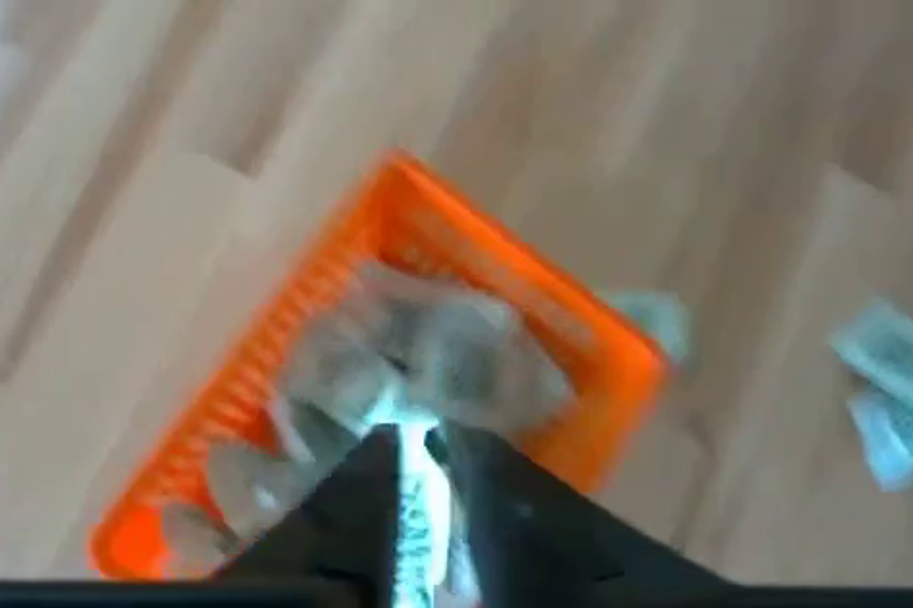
Q: In the wrist view, how should the gripper be shifted to sit in line with the orange bin seen at column 405, row 224 (millimeters)? Positive means right and up.
A: [-2, +23]
Q: How much more must the gripper move forward for its fingers to be level with the orange bin seen at column 405, row 224 (millimeters)?
A: 125
